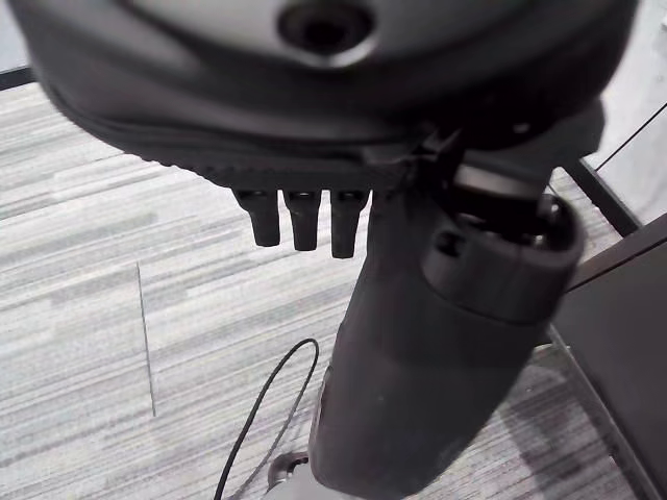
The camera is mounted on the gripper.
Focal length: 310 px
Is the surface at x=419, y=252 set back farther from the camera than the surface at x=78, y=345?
no

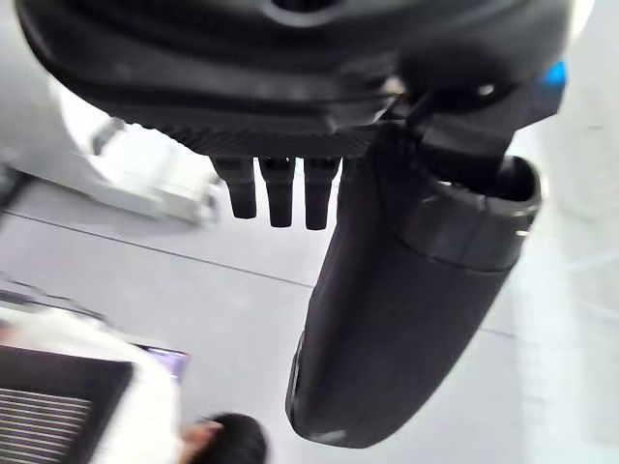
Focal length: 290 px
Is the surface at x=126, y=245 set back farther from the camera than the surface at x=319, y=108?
yes

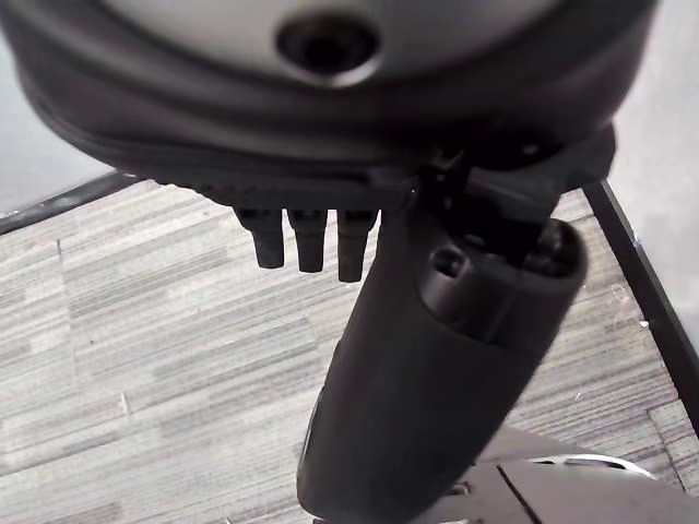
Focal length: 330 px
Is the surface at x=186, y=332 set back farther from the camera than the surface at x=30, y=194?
no

